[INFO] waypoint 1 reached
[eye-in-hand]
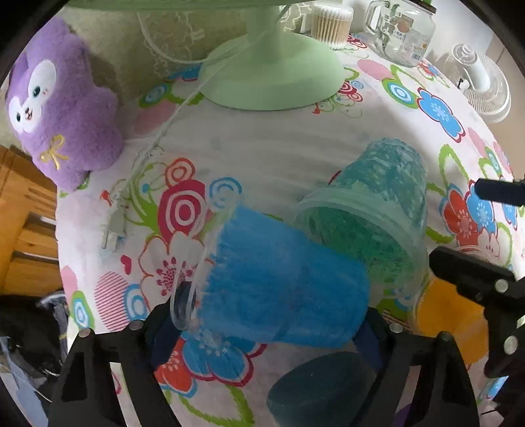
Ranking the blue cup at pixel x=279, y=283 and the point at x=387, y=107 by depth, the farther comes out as the point at x=387, y=107.
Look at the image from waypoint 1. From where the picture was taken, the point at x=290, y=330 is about 75 millimetres away.
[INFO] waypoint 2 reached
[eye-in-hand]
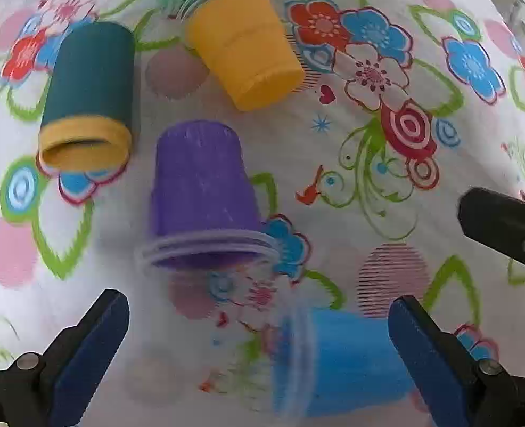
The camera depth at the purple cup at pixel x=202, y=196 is 154 millimetres.
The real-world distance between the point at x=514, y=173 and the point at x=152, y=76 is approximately 334 millimetres.
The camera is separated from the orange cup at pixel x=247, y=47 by 187 millimetres.
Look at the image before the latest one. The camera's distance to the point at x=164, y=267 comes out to 143 millimetres.
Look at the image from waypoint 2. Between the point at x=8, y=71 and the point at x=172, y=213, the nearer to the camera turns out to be the point at x=172, y=213.
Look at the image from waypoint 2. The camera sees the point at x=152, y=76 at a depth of 240 millimetres.
